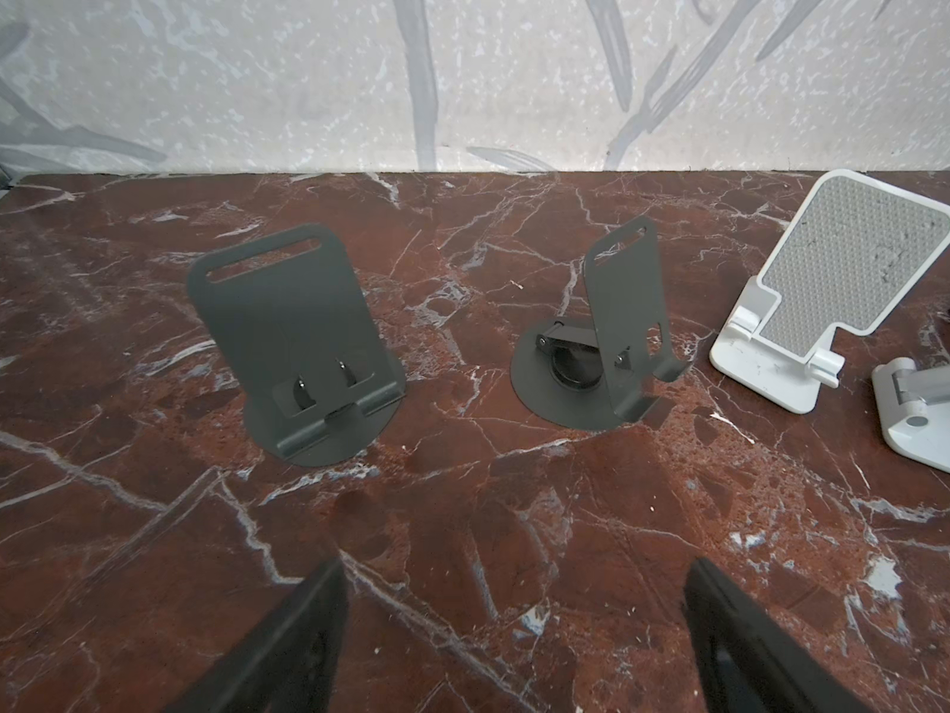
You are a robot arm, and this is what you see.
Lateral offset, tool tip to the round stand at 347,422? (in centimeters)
8.1 centimeters to the left.

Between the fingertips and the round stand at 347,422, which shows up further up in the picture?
The round stand at 347,422.

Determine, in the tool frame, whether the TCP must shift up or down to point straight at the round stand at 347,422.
Down.

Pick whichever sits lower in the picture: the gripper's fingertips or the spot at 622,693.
The spot at 622,693.

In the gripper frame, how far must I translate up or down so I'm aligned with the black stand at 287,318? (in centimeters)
2.5 centimeters up.

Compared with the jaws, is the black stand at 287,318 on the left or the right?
Left.

